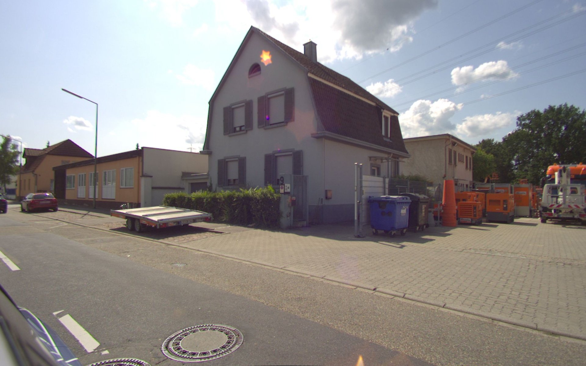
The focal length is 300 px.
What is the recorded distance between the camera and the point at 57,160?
40.5m

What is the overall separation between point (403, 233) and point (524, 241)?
17.9ft

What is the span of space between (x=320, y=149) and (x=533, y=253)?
834 centimetres

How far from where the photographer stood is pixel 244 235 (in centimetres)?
1230

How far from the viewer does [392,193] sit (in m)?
12.2

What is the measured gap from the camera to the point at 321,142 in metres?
13.5

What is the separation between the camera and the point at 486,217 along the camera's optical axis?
651 inches

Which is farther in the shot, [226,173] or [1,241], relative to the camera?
[226,173]

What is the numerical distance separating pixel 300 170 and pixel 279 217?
3614 millimetres

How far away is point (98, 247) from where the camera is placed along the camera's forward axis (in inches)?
415

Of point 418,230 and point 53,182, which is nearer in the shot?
point 418,230

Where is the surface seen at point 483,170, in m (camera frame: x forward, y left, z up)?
(38.47, -24.66, 1.45)

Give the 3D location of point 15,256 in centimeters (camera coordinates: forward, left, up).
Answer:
(861, 772, -204)

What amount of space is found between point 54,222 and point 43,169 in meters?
24.3

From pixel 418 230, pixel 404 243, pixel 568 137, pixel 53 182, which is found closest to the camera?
pixel 404 243

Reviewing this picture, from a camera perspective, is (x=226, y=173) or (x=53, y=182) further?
(x=53, y=182)

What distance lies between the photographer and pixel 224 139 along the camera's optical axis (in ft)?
61.0

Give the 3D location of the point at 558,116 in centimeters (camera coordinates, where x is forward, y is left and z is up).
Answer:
(7664, -6810, 1606)

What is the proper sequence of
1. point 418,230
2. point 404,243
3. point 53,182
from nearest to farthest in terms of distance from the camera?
point 404,243, point 418,230, point 53,182

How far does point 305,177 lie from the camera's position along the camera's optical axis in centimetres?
1443

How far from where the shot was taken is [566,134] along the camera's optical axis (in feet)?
251

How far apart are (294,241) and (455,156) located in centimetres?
2595

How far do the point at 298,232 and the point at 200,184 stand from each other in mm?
10223
